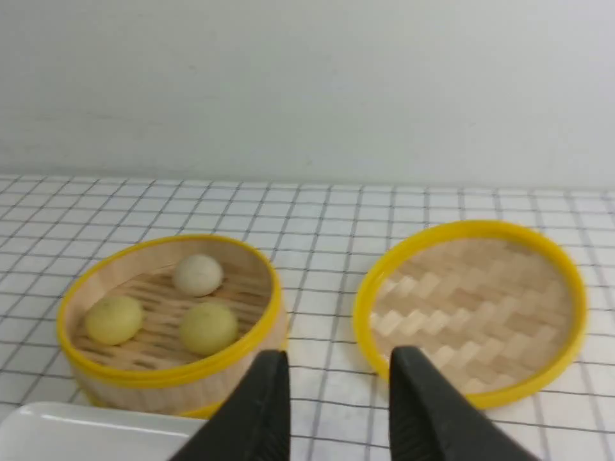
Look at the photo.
[INFO] farther target (point (566, 364), point (52, 198)): point (52, 198)
[INFO] point (146, 261) depth estimate: 68.0 centimeters
[INFO] point (188, 177) camera distance: 95.0 centimeters
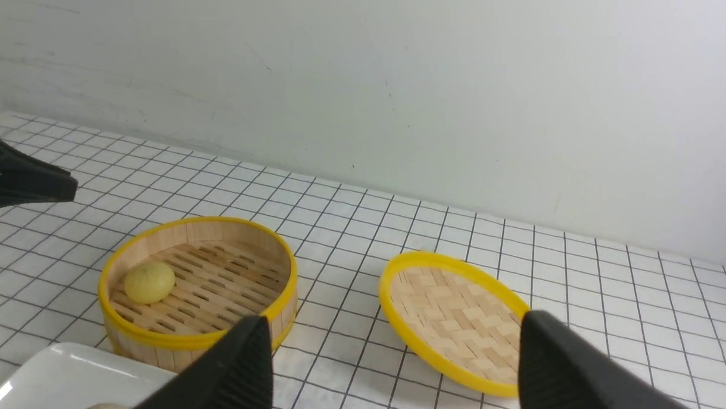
[INFO] farther target (point (442, 150), point (27, 195)): point (442, 150)
[INFO] point (492, 127) depth estimate: 82.4 centimeters
[INFO] point (536, 329) camera distance: 10.4 centimeters
